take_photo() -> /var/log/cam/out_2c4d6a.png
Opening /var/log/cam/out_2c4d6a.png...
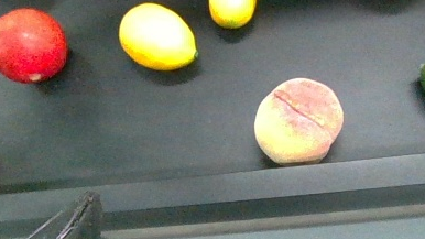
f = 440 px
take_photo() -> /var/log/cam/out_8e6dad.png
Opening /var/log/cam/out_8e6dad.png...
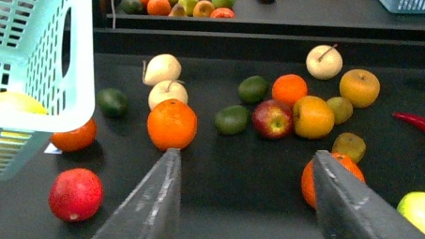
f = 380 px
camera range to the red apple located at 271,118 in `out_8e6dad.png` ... 29.1 in.
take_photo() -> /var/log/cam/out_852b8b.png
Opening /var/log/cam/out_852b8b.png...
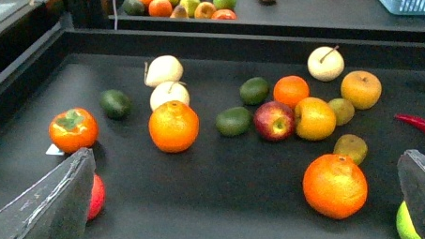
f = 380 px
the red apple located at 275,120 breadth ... 3.2 in.
